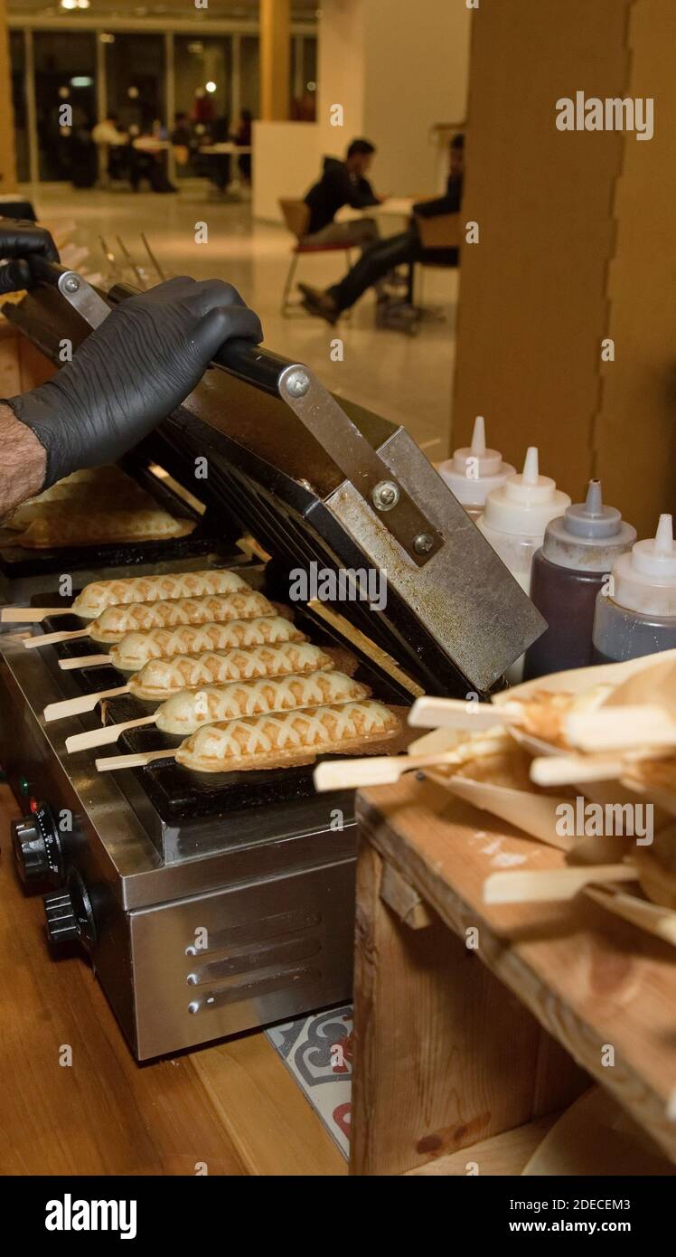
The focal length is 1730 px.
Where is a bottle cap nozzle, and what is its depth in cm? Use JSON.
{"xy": [588, 534], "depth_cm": 122.3}
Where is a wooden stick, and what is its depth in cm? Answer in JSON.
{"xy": [550, 883], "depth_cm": 83.7}
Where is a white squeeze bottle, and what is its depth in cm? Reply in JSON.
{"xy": [521, 515], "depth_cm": 128.4}
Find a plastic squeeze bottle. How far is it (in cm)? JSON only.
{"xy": [575, 581], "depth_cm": 123.2}
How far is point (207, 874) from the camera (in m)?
1.17
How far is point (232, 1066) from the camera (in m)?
1.21
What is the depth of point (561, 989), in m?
0.82
